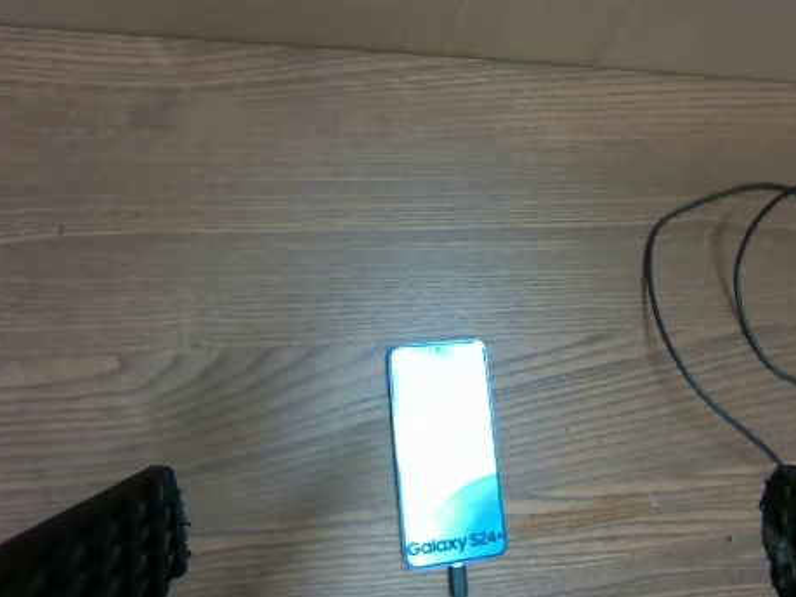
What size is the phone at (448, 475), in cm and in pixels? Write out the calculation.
True span ≈ 15.8 cm
Endpoints: (436, 342), (456, 563)
Span in pixels = √((456 − 436)² + (563 − 342)²) = 222 px
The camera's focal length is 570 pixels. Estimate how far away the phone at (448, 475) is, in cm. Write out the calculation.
Distance from the camera = focal length × true span / span in pixels = 570 × 15.8 / 222 = 40.6 cm
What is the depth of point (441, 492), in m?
0.407
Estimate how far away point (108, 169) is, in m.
0.412
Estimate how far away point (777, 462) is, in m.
0.483
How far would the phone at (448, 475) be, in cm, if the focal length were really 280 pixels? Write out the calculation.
Distance from the camera = focal length × true span / span in pixels = 280 × 15.8 / 222 = 19.9 cm
